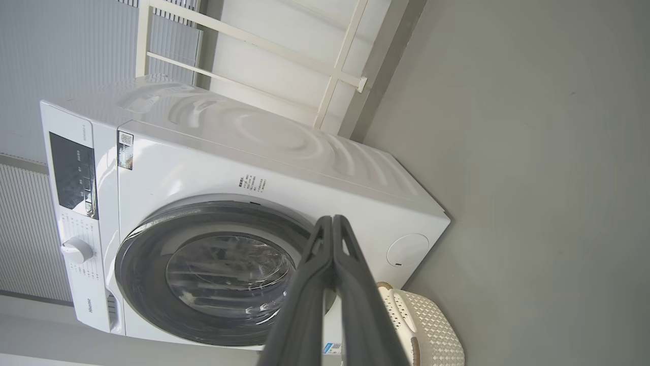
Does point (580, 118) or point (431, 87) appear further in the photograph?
point (431, 87)

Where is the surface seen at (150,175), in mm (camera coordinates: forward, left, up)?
(392, 275, 9)

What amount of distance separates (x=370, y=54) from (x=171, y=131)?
3.327 feet

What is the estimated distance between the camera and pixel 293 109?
117.8 cm

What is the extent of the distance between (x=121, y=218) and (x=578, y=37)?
834 mm

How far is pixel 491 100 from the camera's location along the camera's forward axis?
55.7 cm

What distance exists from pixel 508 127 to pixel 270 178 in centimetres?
48.5

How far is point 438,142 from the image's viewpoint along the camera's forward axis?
2.295ft

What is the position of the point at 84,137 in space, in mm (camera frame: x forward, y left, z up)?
(347, 344, 63)

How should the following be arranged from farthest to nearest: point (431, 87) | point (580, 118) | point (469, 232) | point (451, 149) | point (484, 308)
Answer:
1. point (431, 87)
2. point (451, 149)
3. point (469, 232)
4. point (484, 308)
5. point (580, 118)

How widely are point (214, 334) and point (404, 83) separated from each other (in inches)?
39.77

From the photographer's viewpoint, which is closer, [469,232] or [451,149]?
[469,232]

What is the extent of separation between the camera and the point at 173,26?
945 mm

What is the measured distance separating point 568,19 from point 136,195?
2.647 ft

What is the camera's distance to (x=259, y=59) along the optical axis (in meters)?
1.058

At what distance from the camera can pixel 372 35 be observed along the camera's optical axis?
3.653ft

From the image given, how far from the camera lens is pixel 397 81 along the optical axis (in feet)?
3.411

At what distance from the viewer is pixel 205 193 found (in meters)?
0.420

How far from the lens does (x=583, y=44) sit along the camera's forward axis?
390 mm

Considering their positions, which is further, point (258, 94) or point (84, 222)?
point (258, 94)

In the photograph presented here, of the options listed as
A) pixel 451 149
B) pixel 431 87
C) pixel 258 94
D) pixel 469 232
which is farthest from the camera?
pixel 258 94

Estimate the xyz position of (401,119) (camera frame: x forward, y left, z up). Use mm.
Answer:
(928, -288, 232)

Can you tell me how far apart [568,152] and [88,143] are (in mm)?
733
